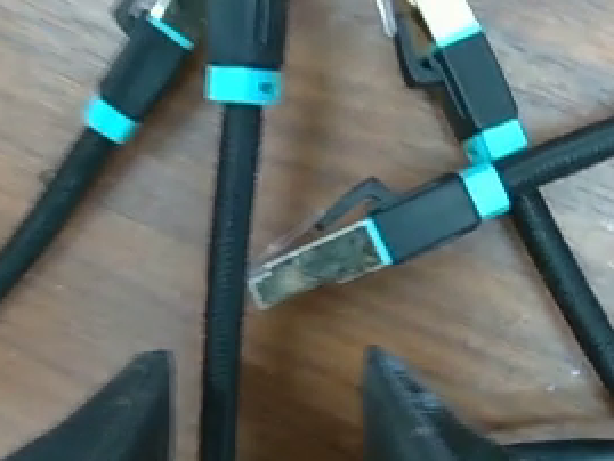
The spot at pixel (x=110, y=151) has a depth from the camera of 6.3 inches.
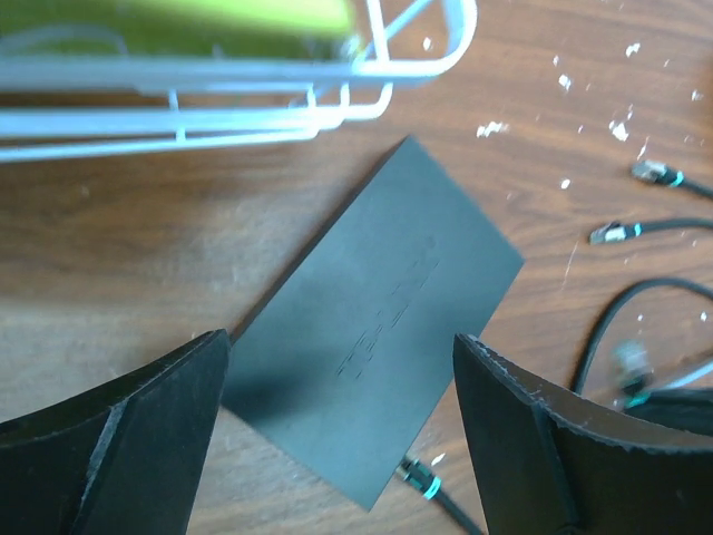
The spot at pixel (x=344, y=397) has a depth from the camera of 7.9 inches.
